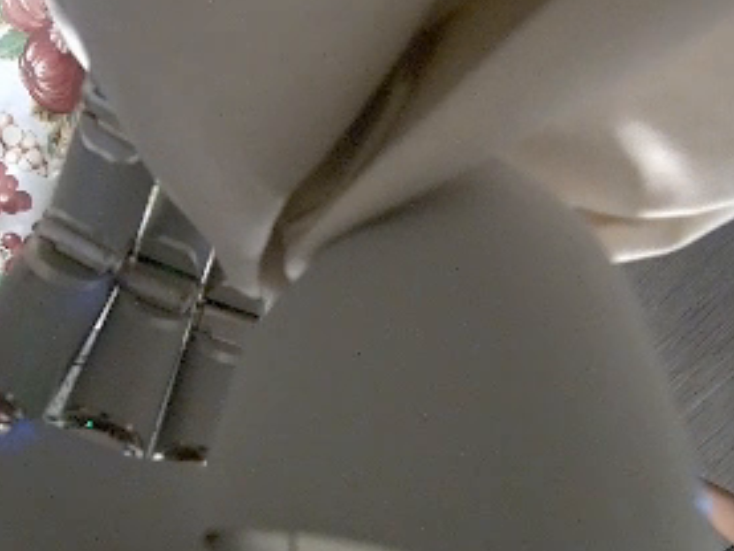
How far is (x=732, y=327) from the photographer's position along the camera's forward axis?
5.634ft

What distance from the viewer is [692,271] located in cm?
179.7

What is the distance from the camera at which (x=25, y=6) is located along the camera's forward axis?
458mm

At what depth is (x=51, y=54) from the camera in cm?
49.4

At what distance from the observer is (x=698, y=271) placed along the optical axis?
5.874 ft
